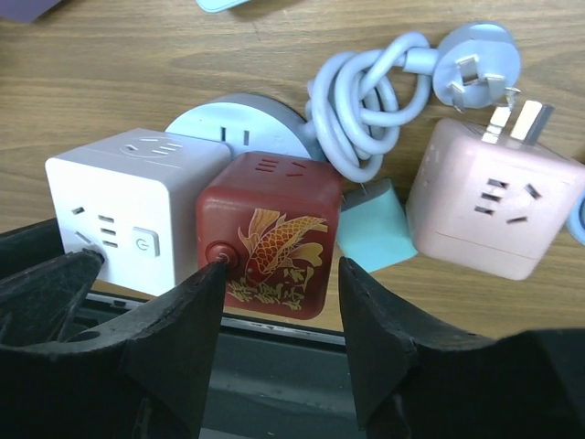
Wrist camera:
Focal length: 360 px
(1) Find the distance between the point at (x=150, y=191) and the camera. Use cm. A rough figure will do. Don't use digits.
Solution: fourteen centimetres
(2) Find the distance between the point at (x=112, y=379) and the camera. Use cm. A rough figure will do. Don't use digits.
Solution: six centimetres
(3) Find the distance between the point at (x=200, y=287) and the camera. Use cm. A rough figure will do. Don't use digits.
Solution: twelve centimetres
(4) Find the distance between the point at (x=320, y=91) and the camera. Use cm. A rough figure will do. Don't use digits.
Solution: sixteen centimetres
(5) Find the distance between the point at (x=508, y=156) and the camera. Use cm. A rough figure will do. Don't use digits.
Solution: fourteen centimetres
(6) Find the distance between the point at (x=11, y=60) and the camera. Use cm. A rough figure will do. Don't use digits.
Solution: twenty-two centimetres
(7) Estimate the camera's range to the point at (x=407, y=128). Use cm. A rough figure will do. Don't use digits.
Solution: twenty centimetres
